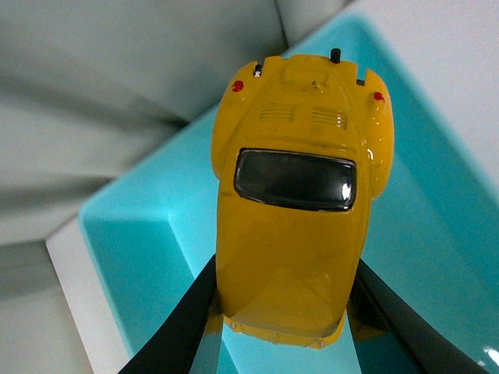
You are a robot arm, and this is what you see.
Tell me the x, y and z of the toy as seen from the camera, in m, with x right, y down, z forward.
[0.012, -0.010, 0.068]
